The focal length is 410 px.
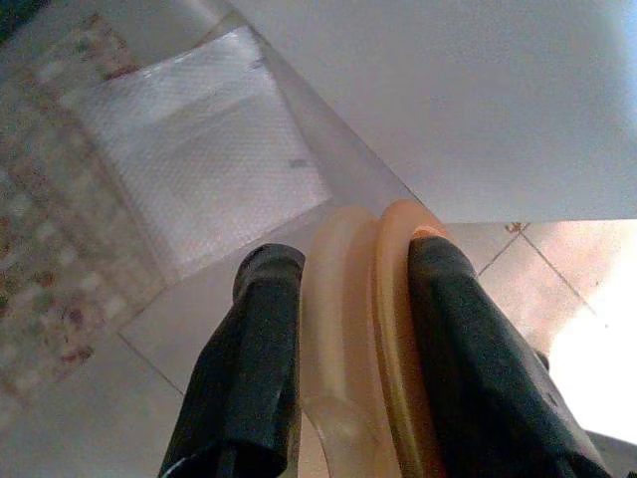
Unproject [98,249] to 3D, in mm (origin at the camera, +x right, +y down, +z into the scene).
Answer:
(-318, 15, 572)

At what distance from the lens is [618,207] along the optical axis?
0.288 m

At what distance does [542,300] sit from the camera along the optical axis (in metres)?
0.671

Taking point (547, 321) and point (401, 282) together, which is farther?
point (547, 321)

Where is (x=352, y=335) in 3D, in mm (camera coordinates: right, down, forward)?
(5, 16, 67)

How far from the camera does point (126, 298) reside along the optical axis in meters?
0.582

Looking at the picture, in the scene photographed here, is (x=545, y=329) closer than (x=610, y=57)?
No

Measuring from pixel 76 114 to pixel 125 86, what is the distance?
0.256 feet

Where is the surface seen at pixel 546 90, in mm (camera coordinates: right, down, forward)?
(143, -95, 255)

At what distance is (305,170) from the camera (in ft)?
1.969

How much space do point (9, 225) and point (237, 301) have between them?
2.113 feet

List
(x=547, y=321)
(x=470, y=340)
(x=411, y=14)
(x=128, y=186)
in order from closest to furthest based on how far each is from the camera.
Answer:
(x=470, y=340) < (x=411, y=14) < (x=128, y=186) < (x=547, y=321)

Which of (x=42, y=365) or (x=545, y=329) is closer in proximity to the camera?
(x=42, y=365)

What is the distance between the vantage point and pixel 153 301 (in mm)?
587

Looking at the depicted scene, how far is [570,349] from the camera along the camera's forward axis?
0.685 meters

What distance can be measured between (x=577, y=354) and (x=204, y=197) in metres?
0.666

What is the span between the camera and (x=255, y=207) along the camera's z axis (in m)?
0.591

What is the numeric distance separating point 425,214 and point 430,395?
5.6 centimetres

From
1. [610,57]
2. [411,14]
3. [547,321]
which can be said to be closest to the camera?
[610,57]

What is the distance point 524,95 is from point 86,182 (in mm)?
550

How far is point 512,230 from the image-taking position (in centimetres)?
65.7

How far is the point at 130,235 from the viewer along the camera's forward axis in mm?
574

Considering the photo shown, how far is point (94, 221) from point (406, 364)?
0.606 metres
